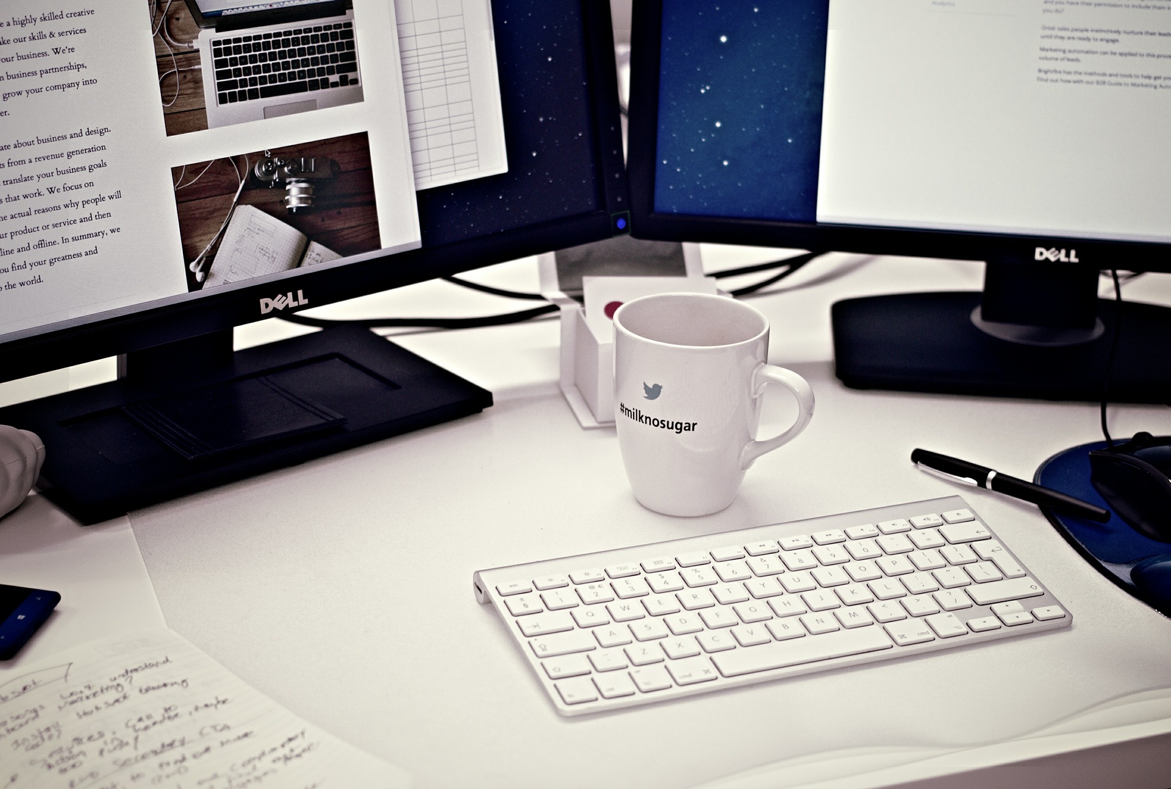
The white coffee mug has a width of four inches.
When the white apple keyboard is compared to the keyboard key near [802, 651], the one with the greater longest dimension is the white apple keyboard.
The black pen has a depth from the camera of thirty-five inches.
